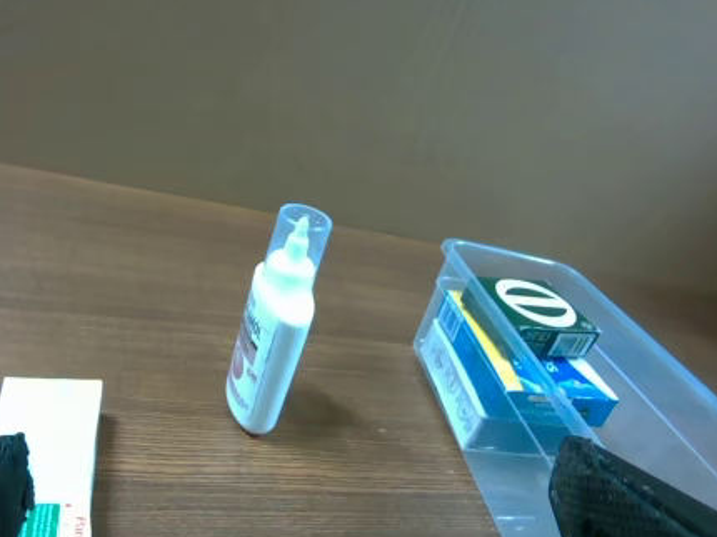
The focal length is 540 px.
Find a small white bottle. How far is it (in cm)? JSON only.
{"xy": [280, 306], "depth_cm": 28.9}
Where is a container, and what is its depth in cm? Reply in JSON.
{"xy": [672, 429], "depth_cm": 34.8}
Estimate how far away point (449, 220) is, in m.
0.667
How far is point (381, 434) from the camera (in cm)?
36.3
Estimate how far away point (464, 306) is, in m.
0.388
